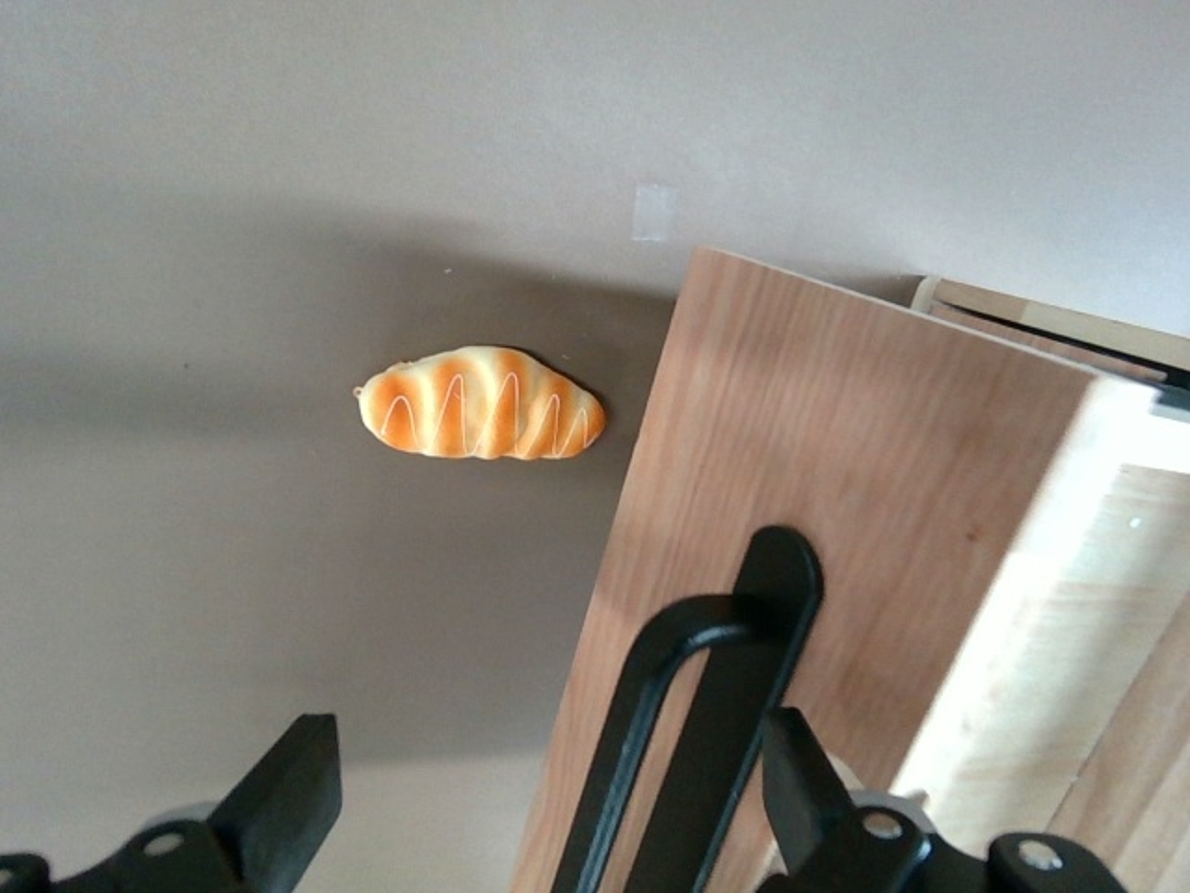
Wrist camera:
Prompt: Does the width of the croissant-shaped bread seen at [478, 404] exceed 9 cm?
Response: No

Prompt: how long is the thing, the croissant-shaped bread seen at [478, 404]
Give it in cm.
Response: Around 13.5 cm

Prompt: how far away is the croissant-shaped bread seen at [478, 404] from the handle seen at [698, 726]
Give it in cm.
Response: Around 22.8 cm

